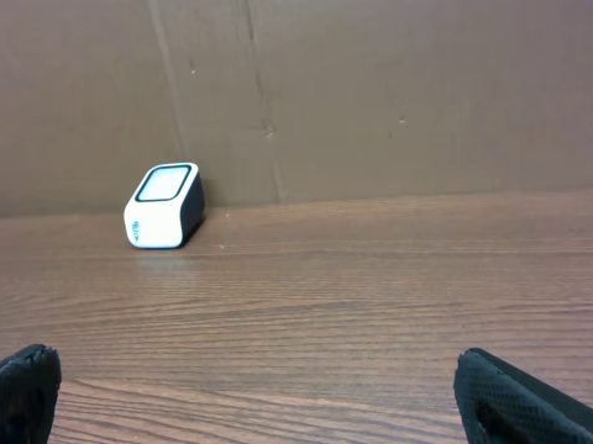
<question>Relative to the surface at (241,299), how far back does the surface at (22,36) sit in centimeters? Tell me briefly.</question>
<answer>It's 18.1 cm farther away.</answer>
<question>Is the surface at (94,217) less than 200 cm out from the lens? Return a boolean.</question>
<answer>True</answer>
<question>Along the viewing direction, how far away is the surface at (225,337) in centimeters? Tell me briefly.</question>
<answer>Maybe 38.2 cm.</answer>
